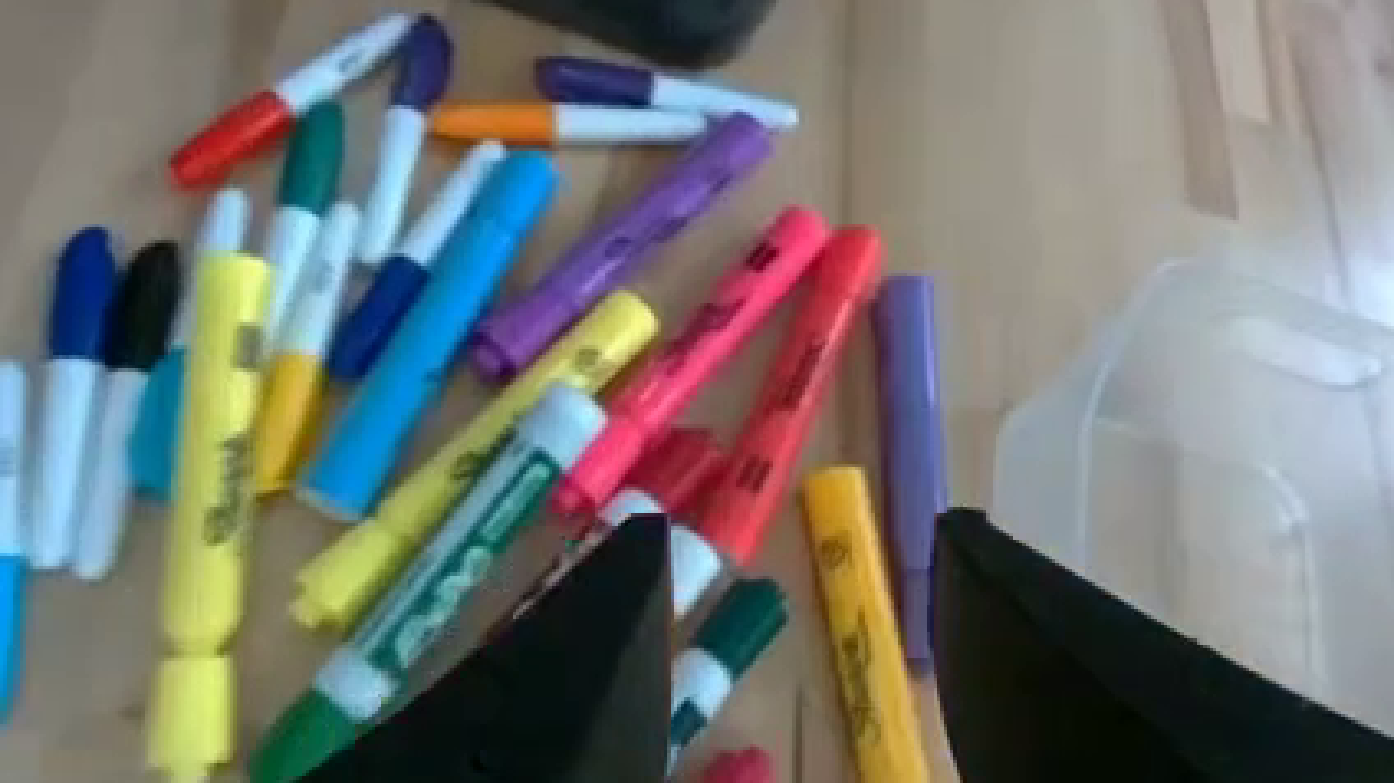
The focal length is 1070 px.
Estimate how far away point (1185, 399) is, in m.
0.37
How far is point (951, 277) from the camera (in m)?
0.36
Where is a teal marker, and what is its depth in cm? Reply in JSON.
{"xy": [363, 676], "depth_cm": 24.6}
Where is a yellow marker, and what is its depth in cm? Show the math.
Pixel: (346, 574)
Edge pixels: (302, 620), (638, 301)
Size in the image = sqrt((638 - 302)^2 + (620 - 301)^2) = 463 px
Actual size: about 12.0 cm
Distance = focal length * actual size / size in the image = 1070 * 12.0 / 463 = 27.7 cm
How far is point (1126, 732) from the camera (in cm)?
6.7
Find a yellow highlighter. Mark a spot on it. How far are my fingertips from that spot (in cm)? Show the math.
Where the fingertips would meet: pixel (821, 565), depth: about 10.9 cm
Yellow highlighter: pixel (221, 379), depth: about 25.5 cm
Ahead = object depth - fingertip depth = 25.5 - 10.9 = 14.6 cm
Right of the fingertips: about -12.9 cm
Down from the fingertips: about -1.9 cm
Total distance = sqrt(ahead^2 + right^2 + down^2) = sqrt(14.6^2 + (-12.9)^2 + (-1.9)^2) = 19.6 cm
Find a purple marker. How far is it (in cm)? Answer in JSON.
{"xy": [728, 152], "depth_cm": 34.0}
